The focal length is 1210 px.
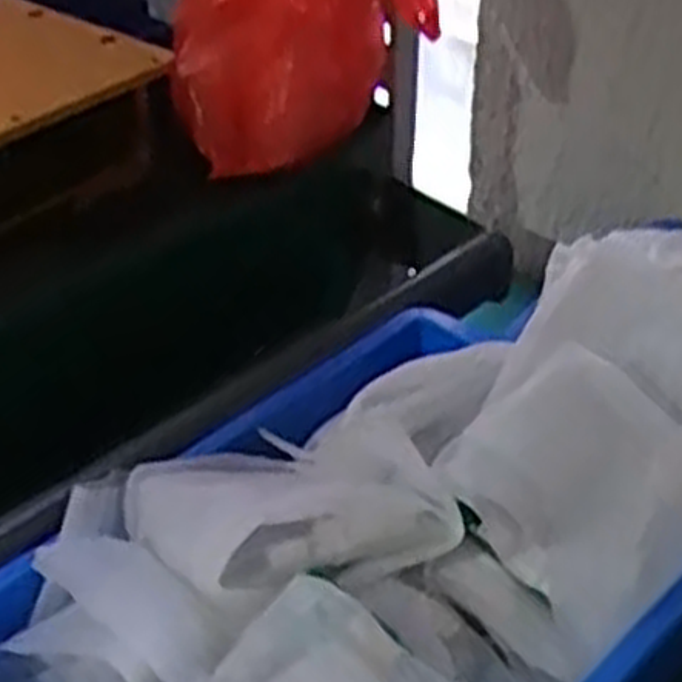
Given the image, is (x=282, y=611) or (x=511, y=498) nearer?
(x=282, y=611)

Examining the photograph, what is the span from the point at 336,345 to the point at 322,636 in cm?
20.6

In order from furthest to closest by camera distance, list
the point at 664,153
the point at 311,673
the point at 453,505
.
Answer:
1. the point at 664,153
2. the point at 453,505
3. the point at 311,673

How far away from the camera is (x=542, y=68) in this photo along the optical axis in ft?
2.24

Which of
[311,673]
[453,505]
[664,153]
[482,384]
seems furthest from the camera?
[664,153]

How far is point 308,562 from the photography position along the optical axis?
410 millimetres

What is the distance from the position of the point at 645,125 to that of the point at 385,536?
33.5cm

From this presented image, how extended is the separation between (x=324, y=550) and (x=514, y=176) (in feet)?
1.26

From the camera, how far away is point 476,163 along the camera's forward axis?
75.1cm

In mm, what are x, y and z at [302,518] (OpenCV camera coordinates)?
(-13, 59, 405)

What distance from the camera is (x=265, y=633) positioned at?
38.9 cm

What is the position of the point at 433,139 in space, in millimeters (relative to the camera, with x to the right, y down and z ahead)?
(57, -125, 752)

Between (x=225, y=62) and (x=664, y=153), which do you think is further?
(x=664, y=153)

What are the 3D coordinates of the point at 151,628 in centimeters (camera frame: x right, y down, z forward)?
(-7.2, 10.9, 46.1)

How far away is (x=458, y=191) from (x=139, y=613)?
1.316 feet

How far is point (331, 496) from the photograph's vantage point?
16.42 inches

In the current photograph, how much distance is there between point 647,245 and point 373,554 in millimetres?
239

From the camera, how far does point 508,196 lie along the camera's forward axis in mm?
747

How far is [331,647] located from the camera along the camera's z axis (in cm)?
37.8

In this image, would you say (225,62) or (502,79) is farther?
(502,79)

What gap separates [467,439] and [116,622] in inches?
5.79

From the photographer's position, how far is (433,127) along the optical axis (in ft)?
2.46

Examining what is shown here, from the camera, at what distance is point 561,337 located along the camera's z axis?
50.2 cm
